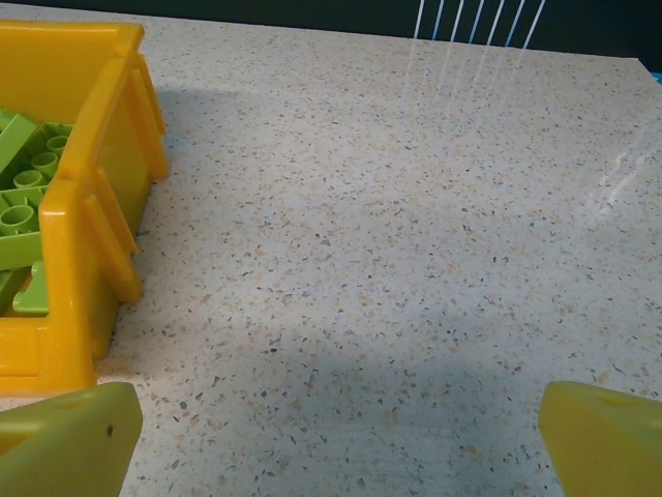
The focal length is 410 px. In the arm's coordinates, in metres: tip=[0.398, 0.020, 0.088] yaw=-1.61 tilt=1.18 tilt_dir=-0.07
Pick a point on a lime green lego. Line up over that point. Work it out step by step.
Lime green lego: at (31, 302)
Spot straight below the gripper: (323, 481)
Offset right in the image: about -0.115 m
Offset up in the image: about 0.054 m
Image right, in the arm's axes = (cos(yaw), sin(yaw)) = (cos(-1.61), sin(-1.61)) = (-0.039, -0.999)
Image up, in the arm's axes = (-sin(yaw), cos(yaw)) = (0.999, -0.039)
Move = offset right * image right + offset up * image up = -0.115 * (-0.039, -0.999) + 0.054 * (0.999, -0.039) = (0.058, 0.113) m
New position = tip + move = (0.398, 0.020) + (0.058, 0.113) = (0.456, 0.133) m
Length of the move = sqrt(0.058^2 + 0.113^2) = 0.127 m
Lined up before moving (within 0.02 m)? 0.127 >= 0.02, so no
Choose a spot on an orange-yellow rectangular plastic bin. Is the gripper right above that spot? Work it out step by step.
Orange-yellow rectangular plastic bin: at (72, 72)
Spot straight below the gripper: (323, 481)
Offset right in the image: about -0.141 m
Offset up in the image: about 0.184 m
Image right, in the arm's axes = (cos(yaw), sin(yaw)) = (cos(-1.61), sin(-1.61)) = (-0.039, -0.999)
Image up, in the arm's axes = (-sin(yaw), cos(yaw)) = (0.999, -0.039)
Move = offset right * image right + offset up * image up = -0.141 * (-0.039, -0.999) + 0.184 * (0.999, -0.039) = (0.189, 0.134) m
New position = tip + move = (0.398, 0.020) + (0.189, 0.134) = (0.587, 0.154) m
Length of the move = sqrt(0.189^2 + 0.134^2) = 0.232 m
Lined up (within 0.02 m)? 0.232 >= 0.02, so no
